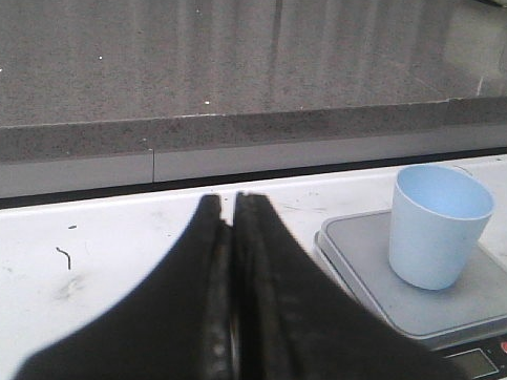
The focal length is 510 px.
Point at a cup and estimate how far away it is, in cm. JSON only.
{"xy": [423, 252], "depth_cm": 40.7}
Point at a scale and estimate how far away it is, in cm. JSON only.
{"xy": [482, 323], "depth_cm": 40.2}
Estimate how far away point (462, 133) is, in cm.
70.3
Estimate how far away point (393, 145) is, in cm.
67.5
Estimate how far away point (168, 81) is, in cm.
64.8
